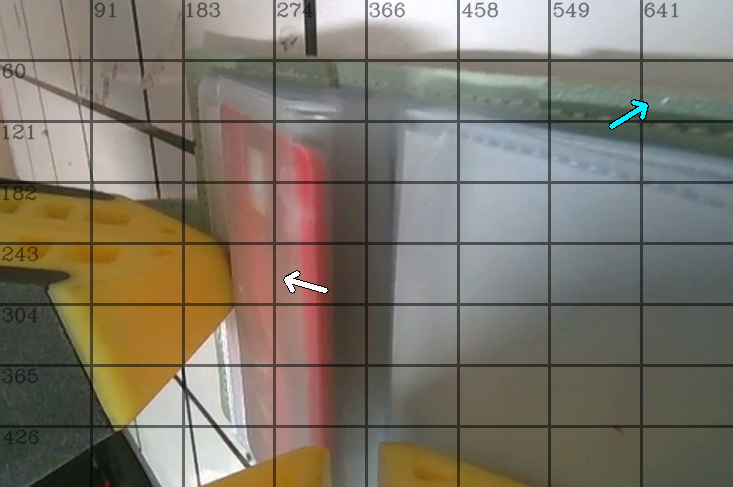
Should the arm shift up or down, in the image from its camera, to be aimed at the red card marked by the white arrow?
up

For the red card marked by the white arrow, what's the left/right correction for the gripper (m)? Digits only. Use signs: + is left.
+0.011

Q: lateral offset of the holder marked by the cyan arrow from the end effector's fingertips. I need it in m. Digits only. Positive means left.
-0.028

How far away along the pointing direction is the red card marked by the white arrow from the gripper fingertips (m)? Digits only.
0.021

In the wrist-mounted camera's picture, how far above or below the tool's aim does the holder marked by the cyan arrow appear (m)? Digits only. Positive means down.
-0.059

